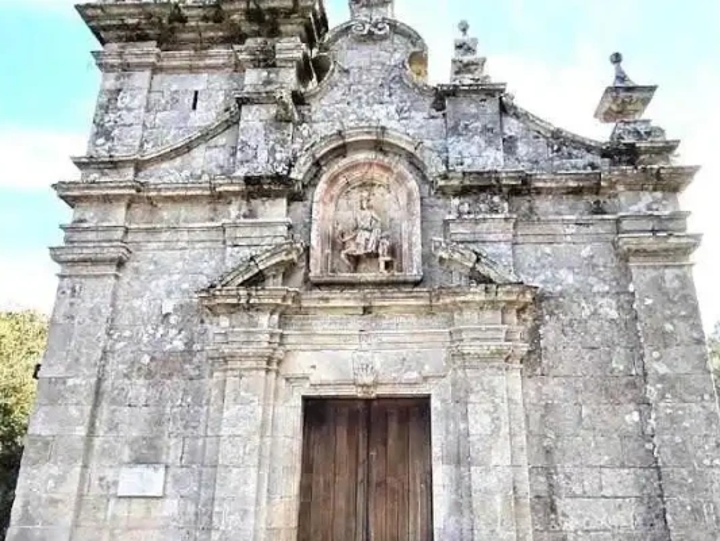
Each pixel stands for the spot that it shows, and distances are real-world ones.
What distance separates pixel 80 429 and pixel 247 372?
1.63 meters

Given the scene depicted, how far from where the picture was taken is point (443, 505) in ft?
18.5

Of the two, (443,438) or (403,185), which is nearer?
(443,438)

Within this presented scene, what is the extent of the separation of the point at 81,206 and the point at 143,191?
0.71 m

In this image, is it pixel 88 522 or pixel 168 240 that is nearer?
pixel 88 522

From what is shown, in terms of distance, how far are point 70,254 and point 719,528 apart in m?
6.60

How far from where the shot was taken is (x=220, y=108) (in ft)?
27.3

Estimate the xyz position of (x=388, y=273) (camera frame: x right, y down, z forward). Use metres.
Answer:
(0.29, 0.03, 6.62)

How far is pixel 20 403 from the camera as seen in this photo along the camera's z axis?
49.8 feet

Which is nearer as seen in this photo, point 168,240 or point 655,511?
point 655,511

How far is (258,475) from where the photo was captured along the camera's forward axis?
588 centimetres

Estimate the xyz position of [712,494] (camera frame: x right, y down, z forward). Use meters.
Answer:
(2.96, 1.88, 5.47)

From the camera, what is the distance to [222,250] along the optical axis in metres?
6.96

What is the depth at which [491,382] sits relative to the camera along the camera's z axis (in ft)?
19.5

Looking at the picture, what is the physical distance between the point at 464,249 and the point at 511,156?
1401 millimetres

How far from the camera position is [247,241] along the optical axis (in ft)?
22.6

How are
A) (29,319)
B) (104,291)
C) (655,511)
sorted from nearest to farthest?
(655,511) → (104,291) → (29,319)

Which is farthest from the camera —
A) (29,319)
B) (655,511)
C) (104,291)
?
(29,319)

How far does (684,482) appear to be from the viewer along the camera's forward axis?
5.54 meters

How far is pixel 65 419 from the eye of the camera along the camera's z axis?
20.6ft

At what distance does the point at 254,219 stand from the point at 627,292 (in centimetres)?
383

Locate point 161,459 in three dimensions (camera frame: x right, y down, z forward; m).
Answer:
(-1.82, 1.73, 6.12)

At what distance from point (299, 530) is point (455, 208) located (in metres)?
3.46
